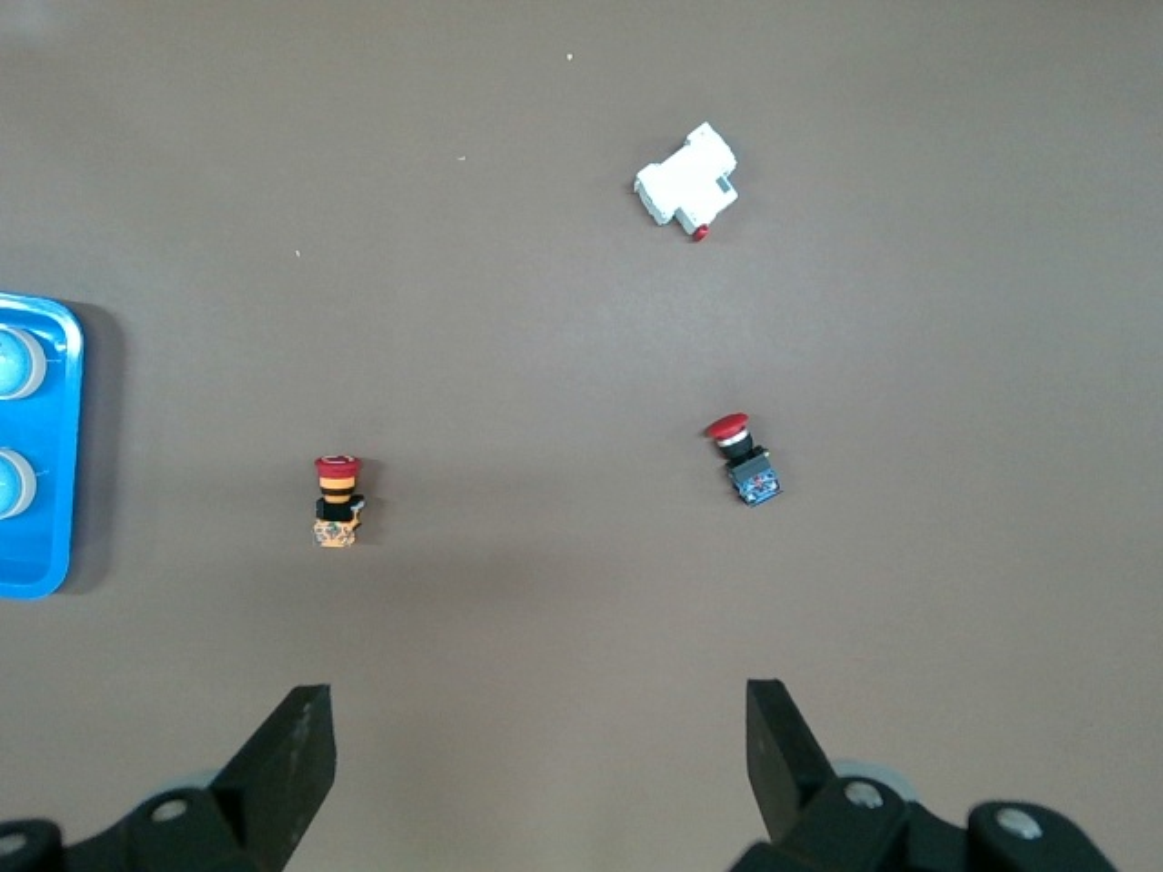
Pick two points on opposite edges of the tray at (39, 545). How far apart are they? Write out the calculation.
Real span ≈ 25.9 cm
Edge pixels: (43, 298), (43, 596)
Span in pixels = 596 - 298 = 298 px
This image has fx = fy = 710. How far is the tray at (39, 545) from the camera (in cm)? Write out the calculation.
Depth = focal length * real span / span in pixels = 710 * 25.9 / 298 = 61.7 cm
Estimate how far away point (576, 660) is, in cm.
66.0
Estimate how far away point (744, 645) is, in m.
0.66
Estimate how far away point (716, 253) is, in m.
0.63
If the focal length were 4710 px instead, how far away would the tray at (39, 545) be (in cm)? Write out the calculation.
Depth = focal length * real span / span in pixels = 4710 * 25.9 / 298 = 409.4 cm
